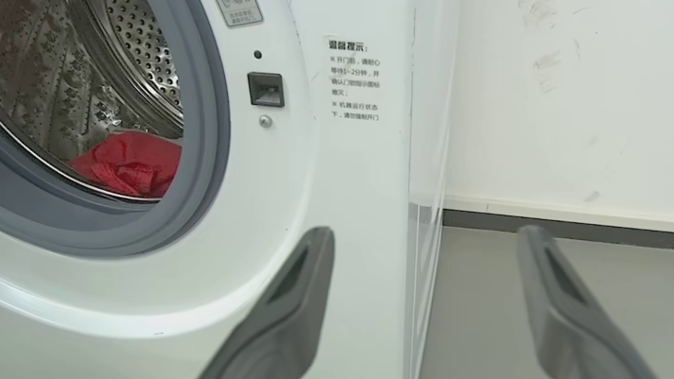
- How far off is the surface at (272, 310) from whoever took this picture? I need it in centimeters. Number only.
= 8.6
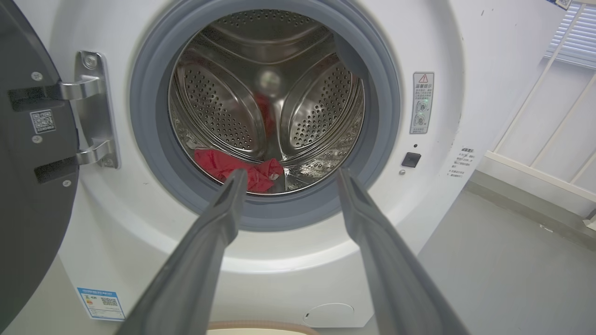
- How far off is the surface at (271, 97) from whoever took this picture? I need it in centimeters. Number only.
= 65.7
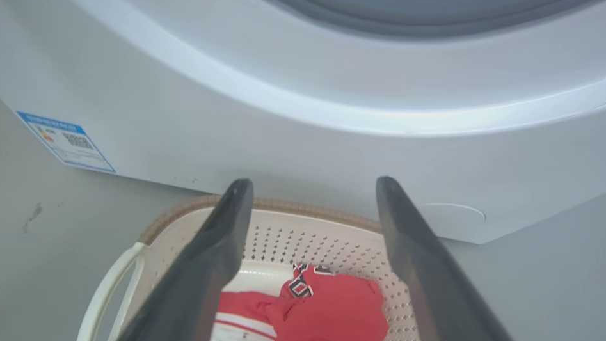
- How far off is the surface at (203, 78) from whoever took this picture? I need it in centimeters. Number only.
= 25.2
